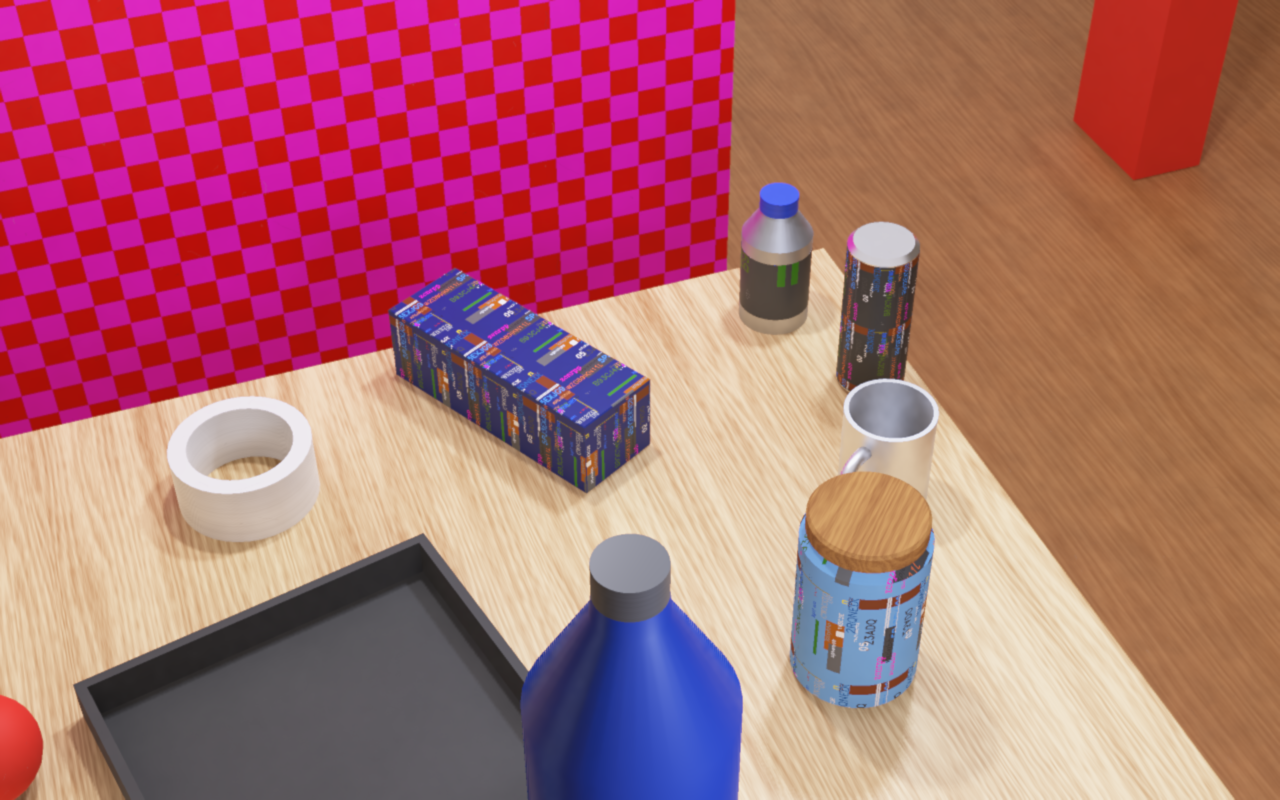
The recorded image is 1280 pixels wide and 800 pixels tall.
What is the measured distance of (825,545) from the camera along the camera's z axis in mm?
1075

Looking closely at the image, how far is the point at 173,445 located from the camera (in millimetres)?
1278

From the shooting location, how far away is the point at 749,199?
2.668 m

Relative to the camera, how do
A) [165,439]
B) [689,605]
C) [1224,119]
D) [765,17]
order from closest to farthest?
[689,605], [165,439], [1224,119], [765,17]

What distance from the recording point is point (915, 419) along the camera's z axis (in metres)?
1.283

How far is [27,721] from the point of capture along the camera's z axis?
3.579 ft

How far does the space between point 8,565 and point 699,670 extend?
738 mm

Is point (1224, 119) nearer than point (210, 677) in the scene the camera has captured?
No

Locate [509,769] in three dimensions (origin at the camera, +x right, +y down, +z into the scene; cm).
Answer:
(-8.1, 23.0, 112.0)

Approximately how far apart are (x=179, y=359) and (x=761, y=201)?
59.4cm

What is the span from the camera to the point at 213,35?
146.3 cm

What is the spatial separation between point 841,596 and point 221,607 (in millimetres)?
431

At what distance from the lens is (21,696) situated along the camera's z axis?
116.9cm

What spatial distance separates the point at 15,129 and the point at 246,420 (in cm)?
34.8

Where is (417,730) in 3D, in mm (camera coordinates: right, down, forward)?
(-141, 210, 1143)

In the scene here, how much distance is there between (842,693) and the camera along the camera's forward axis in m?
1.143

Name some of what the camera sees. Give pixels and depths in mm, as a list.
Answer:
- tray (324, 696): 1164 mm
- can (877, 304): 1318 mm

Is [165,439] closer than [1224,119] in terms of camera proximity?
Yes
